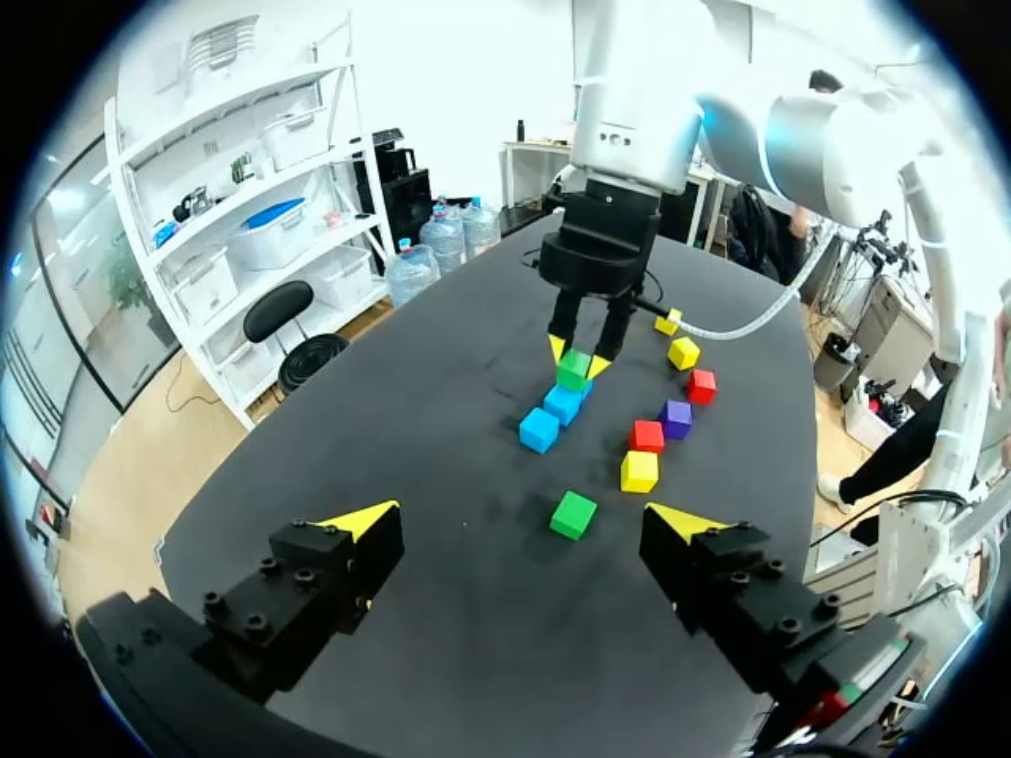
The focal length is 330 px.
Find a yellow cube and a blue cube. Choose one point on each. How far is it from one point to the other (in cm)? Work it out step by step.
Yellow cube: at (640, 466), depth ~ 29.7 cm
Blue cube: at (539, 430), depth ~ 32.9 cm
Offset in the image plane ~ 10.1 cm
Depth offset = 32.9 - 29.7 = 3.2 cm
Total distance = sqrt(offset in the image plane**2 + depth offset**2) = sqrt(10.1**2 + 3.2**2) = 10.6 cm
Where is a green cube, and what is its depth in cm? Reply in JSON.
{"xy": [574, 514], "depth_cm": 27.0}
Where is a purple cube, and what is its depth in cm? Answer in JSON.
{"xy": [675, 417], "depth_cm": 33.2}
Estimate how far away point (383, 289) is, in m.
1.643
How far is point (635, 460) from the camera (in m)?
0.301
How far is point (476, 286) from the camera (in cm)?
56.5
